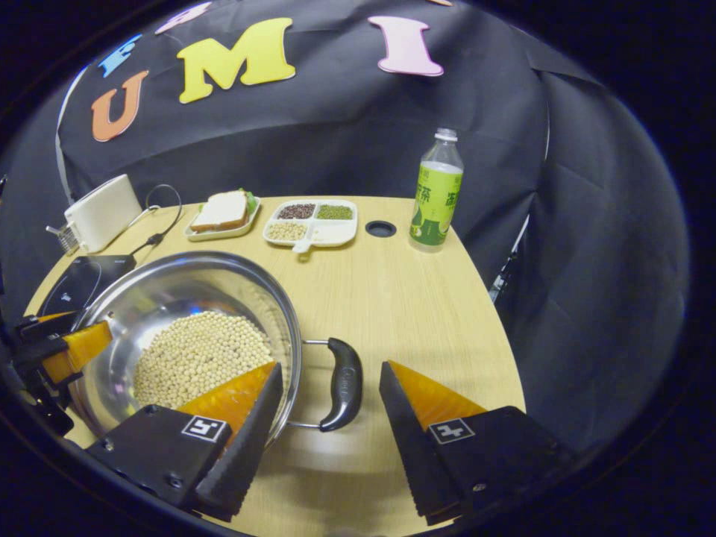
Query: Pixel [420, 236] — depth?
a) 37.0 centimeters b) 13.1 centimeters c) 22.0 centimeters
Result: a) 37.0 centimeters
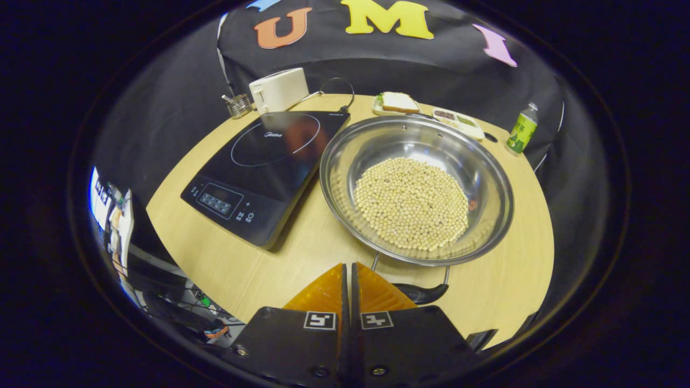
Query: Pixel [255, 251] — depth?
a) 108.3 centimeters b) 22.3 centimeters c) 37.8 centimeters d) 64.0 centimeters
Result: b) 22.3 centimeters
